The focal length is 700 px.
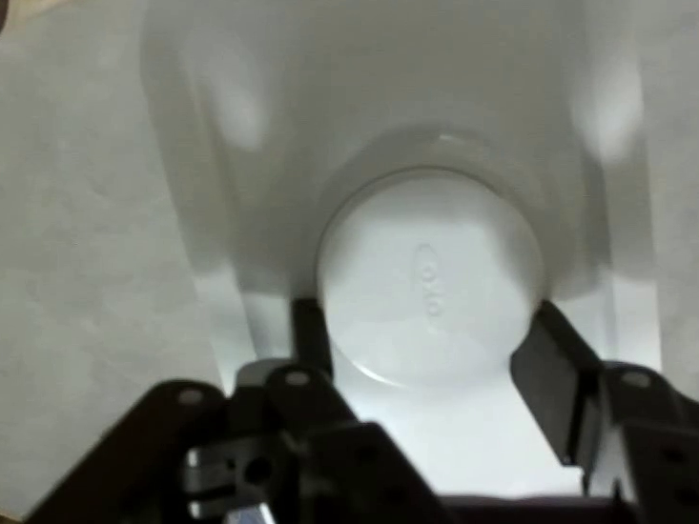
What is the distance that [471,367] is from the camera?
16.6cm

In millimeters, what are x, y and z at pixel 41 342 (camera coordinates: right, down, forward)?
(-208, 55, 460)

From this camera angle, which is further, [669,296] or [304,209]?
[669,296]

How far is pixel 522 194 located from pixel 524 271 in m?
0.019

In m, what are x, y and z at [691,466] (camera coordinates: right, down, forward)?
(0.046, 0.027, 0.097)

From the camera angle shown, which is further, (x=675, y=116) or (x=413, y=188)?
(x=675, y=116)

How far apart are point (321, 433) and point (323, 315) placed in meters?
0.054

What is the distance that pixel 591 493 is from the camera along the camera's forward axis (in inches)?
4.98

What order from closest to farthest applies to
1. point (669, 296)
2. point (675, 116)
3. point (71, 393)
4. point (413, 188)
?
point (413, 188) < point (675, 116) < point (669, 296) < point (71, 393)

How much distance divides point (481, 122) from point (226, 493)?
99 mm

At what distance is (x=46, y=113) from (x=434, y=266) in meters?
0.312

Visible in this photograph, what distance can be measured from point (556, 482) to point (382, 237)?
0.297ft

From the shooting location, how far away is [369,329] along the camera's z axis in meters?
0.163

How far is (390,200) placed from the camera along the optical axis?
0.155 metres

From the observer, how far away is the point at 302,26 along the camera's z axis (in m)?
0.155

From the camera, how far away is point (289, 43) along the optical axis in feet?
0.514

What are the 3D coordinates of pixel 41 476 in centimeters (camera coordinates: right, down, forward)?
(-23.3, 16.3, 51.5)

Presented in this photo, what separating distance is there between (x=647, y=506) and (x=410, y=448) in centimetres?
10.5

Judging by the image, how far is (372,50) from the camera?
0.157 m

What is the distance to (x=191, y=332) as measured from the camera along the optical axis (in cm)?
45.7

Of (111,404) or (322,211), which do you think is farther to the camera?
(111,404)

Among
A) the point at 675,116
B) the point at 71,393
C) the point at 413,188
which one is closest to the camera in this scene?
the point at 413,188

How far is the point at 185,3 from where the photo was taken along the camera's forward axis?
0.156 meters
